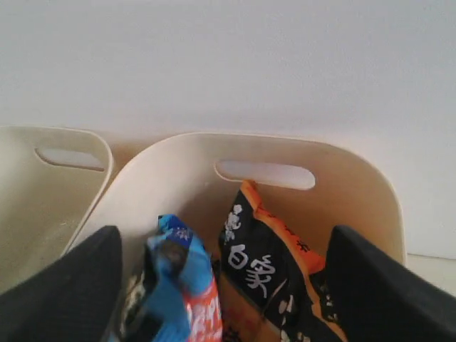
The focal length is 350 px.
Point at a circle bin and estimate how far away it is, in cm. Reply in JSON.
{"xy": [173, 177], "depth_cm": 26.1}
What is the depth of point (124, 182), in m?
0.24
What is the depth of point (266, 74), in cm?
19.2
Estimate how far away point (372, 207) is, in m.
0.19
